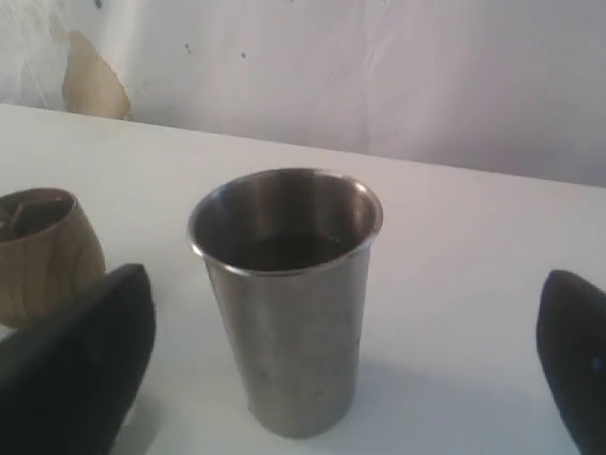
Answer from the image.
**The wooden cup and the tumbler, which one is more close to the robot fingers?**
tumbler

